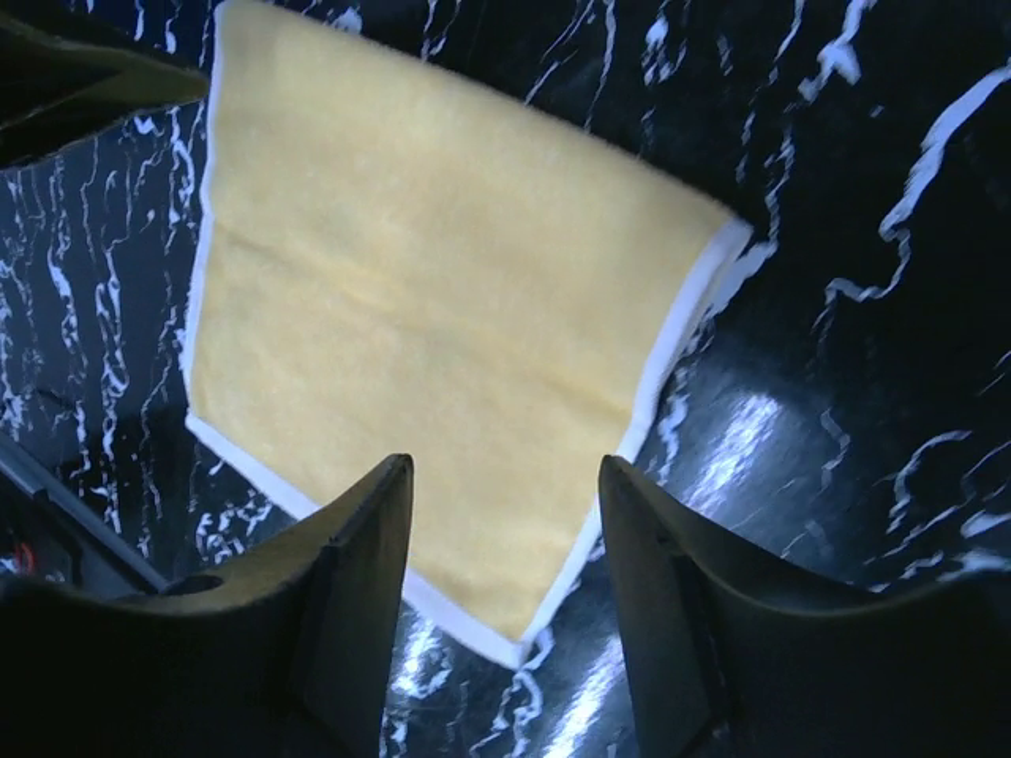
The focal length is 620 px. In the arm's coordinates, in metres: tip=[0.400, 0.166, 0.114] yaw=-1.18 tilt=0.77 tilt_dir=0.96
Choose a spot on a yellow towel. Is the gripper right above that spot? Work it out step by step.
Yellow towel: at (439, 277)
Where the gripper would land: (628, 381)
Error right in the picture ~ -0.085 m
Error up in the picture ~ 0.036 m
Picture right, in the arm's axes = (cos(yaw), sin(yaw)) = (cos(-1.18), sin(-1.18)) = (0.381, -0.925)
Picture up, in the arm's axes = (-sin(yaw), cos(yaw)) = (0.925, 0.381)
Move = error right * picture right + error up * picture up = -0.085 * (0.381, -0.925) + 0.036 * (0.925, 0.381) = (0.001, 0.092) m
Target = tip + move = (0.400, 0.166) + (0.001, 0.092) = (0.401, 0.258) m
Length of the move = sqrt(0.001**2 + 0.092**2) = 0.092 m
Lined up (within 0.02 m)? 0.092 >= 0.02, so no
